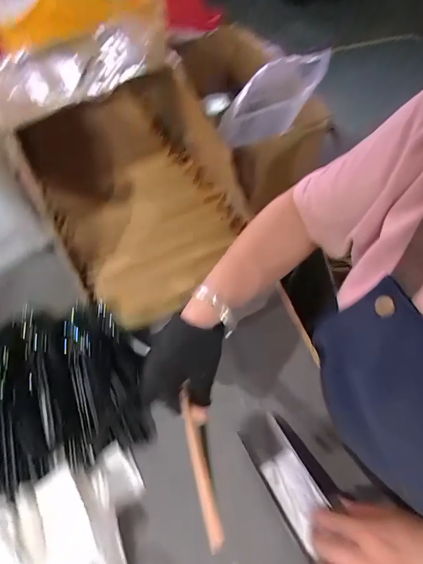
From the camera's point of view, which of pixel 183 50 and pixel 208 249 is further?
pixel 183 50

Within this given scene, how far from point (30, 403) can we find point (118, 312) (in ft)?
0.527

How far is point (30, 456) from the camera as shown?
39.4cm

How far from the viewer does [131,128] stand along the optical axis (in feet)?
2.265

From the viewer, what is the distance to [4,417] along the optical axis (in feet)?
1.311

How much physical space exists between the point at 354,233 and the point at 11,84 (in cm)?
55.1

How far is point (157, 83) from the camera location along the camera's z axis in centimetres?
55.2

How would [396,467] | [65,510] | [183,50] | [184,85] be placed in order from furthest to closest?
[183,50]
[184,85]
[65,510]
[396,467]

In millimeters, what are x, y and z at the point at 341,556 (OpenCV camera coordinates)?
(124, 263, 307)

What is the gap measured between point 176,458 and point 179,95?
2.022ft

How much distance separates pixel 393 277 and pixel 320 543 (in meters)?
0.277

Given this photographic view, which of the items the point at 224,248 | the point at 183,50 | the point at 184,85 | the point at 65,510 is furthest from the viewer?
the point at 183,50

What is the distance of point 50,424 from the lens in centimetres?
41.3

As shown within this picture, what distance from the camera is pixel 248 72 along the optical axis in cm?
119.5

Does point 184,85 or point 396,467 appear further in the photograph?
point 184,85

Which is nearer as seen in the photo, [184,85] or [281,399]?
[281,399]

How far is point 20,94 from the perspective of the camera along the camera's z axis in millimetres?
512

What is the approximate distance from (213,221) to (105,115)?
0.319 m

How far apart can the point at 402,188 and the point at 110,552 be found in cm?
48.1

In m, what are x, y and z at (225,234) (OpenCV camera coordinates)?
(0.024, -0.080, 0.542)

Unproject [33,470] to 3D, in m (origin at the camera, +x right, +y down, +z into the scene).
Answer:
(-0.217, 0.229, 0.390)

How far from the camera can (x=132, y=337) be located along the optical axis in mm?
487

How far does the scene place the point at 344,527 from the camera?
0.320 m
